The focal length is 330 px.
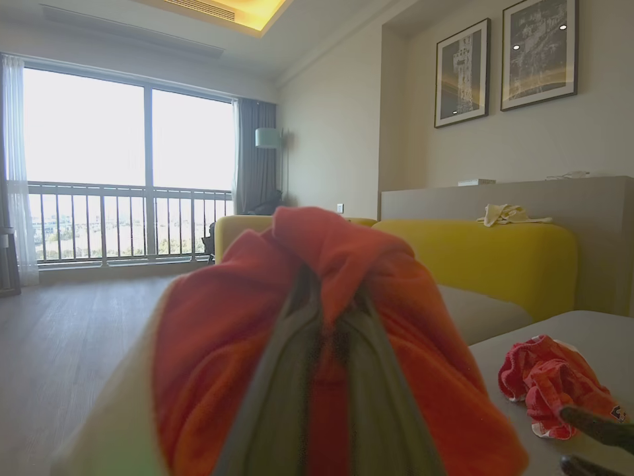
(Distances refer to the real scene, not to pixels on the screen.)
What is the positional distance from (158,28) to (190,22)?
0.315 m

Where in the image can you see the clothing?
[226,330]

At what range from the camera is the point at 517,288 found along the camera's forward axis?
48.51 inches

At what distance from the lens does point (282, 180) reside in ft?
12.299

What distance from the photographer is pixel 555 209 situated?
134.8 cm

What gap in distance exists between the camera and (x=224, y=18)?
2.667 m

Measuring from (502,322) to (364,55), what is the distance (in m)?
2.295

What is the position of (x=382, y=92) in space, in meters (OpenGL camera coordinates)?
(0.494, 1.102, -2.391)

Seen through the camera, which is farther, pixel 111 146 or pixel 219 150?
pixel 219 150

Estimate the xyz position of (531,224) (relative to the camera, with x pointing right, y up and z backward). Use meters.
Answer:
(0.887, 0.055, -1.278)

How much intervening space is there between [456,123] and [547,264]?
1.288 metres

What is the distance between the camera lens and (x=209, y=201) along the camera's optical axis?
12.102ft

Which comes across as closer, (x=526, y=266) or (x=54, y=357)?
(x=526, y=266)

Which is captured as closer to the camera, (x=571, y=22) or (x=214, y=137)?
(x=571, y=22)

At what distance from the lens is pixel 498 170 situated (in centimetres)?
189.0

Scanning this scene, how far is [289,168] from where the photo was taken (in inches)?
141.93

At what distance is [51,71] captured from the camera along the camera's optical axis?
294.2 cm

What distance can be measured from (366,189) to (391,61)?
99.9 cm

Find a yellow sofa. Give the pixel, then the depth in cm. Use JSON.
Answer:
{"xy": [478, 258], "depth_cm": 139.0}
